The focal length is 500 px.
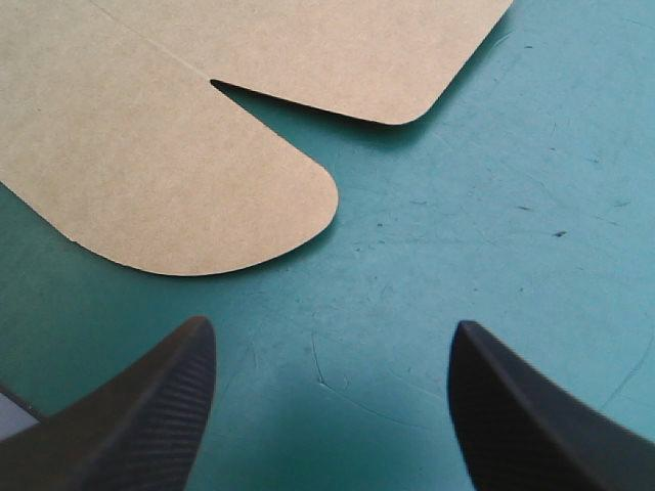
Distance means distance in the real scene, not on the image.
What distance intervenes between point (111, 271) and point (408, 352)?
0.434 feet

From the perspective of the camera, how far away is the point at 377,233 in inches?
8.92

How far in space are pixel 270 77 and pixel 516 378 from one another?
0.653ft

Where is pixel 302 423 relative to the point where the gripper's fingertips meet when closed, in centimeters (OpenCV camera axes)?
(-1.1, 4.8, 7.9)

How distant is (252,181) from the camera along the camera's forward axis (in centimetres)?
23.2

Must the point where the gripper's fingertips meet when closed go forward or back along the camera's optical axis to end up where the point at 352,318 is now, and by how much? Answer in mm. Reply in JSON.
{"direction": "forward", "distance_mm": 92}

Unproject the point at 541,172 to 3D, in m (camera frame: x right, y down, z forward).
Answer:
(0.100, -0.023, 0.236)

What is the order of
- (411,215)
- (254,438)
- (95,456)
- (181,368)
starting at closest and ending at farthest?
(95,456), (181,368), (254,438), (411,215)

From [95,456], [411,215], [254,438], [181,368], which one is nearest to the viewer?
[95,456]

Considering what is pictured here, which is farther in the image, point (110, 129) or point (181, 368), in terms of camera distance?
point (110, 129)

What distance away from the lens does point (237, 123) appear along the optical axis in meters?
0.244

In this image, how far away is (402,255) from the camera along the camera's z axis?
22.3cm

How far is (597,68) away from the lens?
253 mm

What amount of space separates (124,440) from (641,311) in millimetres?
216

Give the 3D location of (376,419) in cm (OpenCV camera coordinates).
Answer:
(2.0, 7.9, 20.1)

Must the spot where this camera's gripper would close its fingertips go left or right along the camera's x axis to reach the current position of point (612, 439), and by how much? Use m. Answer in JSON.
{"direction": "right", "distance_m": 0.040}

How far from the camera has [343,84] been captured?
0.822ft

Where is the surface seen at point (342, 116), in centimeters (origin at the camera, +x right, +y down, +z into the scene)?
(0.8, -5.2, 24.7)

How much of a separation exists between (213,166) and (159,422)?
161mm

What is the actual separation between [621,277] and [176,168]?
20.4cm

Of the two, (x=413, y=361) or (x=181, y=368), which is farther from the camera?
(x=413, y=361)

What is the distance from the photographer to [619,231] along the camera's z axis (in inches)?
8.91

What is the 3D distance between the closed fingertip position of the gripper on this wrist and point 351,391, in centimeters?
9.1

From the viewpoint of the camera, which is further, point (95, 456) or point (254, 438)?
point (254, 438)

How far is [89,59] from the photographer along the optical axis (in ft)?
0.840

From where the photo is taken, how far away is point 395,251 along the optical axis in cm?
22.4

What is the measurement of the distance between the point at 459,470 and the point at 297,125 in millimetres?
164
